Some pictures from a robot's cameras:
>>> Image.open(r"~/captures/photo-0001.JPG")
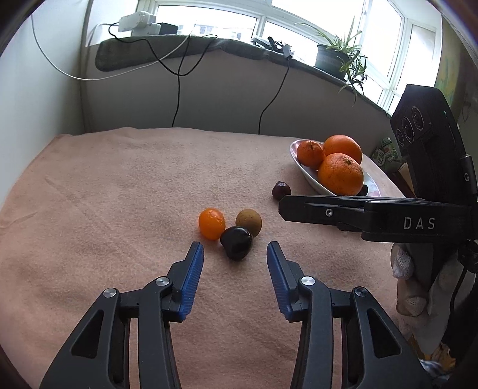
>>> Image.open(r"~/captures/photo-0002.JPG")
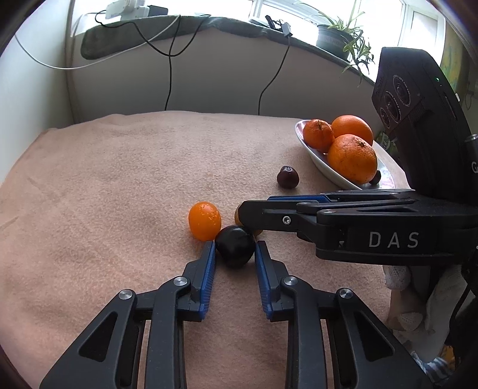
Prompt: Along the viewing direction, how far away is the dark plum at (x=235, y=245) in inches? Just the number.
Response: 4.5

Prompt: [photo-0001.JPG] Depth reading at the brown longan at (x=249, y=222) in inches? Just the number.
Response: 6.4

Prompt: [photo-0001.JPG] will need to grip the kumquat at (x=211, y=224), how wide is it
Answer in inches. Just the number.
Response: 1.0

